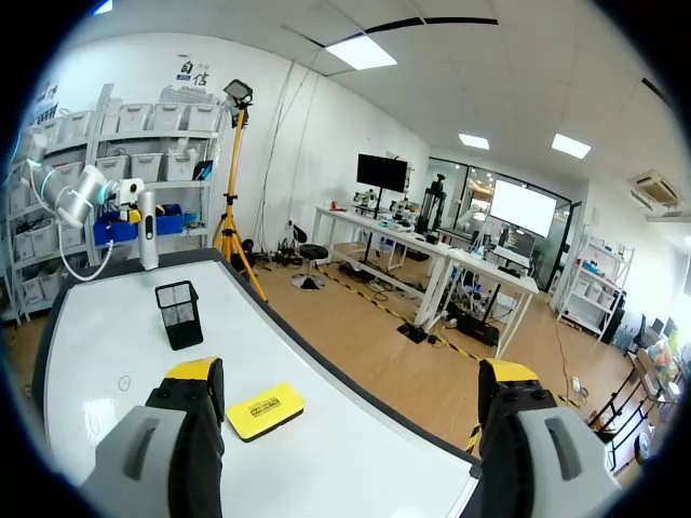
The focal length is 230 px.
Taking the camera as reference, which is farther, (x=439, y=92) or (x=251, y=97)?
(x=439, y=92)

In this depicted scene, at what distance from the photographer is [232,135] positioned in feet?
6.318

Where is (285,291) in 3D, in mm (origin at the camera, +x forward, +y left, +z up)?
(2108, 630, -264)

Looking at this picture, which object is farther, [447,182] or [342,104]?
[447,182]

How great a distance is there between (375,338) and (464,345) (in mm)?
842

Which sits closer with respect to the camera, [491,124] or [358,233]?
[491,124]

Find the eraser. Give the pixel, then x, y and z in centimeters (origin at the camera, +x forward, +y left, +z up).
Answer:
(265, 410), at (24.2, 11.5, -19.5)

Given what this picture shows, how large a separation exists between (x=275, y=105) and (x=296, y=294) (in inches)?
87.26

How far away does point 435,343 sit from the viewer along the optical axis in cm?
174.9

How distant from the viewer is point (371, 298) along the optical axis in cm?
233.7

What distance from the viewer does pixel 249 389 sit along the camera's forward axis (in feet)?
0.960

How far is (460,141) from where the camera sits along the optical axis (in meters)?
4.110

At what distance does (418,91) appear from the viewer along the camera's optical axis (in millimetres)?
2451

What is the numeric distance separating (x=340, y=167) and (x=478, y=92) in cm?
236.2

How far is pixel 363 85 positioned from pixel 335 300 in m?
3.080

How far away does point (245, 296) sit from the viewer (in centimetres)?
53.6

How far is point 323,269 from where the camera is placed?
9.188 feet

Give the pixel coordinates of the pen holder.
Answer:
(179, 313)

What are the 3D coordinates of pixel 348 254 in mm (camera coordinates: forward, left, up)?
(3554, 49, 160)
